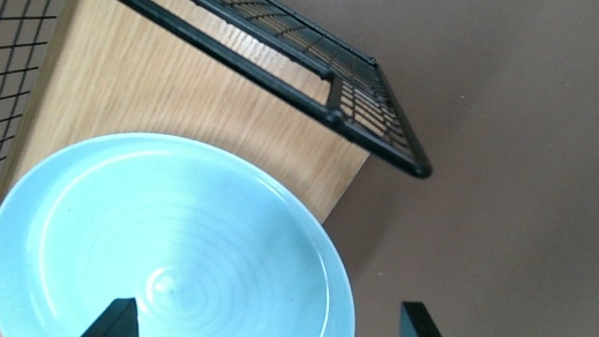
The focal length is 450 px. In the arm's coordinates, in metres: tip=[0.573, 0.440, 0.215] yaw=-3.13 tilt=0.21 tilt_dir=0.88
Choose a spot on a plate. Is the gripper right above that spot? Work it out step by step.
Plate: at (162, 263)
Spot straight below the gripper: (293, 249)
Offset right in the picture ~ -0.066 m
Offset up in the picture ~ -0.012 m
Picture right, in the arm's axes = (cos(yaw), sin(yaw)) = (cos(-3.13), sin(-3.13)) = (-1.000, -0.012)
Picture up, in the arm's axes = (-sin(yaw), cos(yaw)) = (0.012, -1.000)
Move = offset right * picture right + offset up * picture up = -0.066 * (-1.000, -0.012) + (-0.012) * (0.012, -1.000) = (0.066, 0.013) m
New position = tip + move = (0.573, 0.440) + (0.066, 0.013) = (0.639, 0.453) m
Length of the move = sqrt(0.066**2 + 0.013**2) = 0.067 m
Lined up (within 0.02 m)? 0.067 >= 0.02, so no
